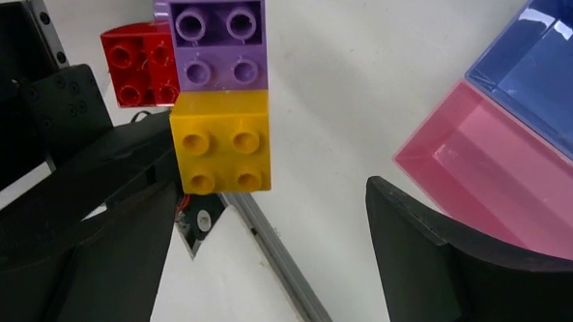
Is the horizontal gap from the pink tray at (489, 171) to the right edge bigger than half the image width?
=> no
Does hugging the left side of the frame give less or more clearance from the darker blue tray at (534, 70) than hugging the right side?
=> more
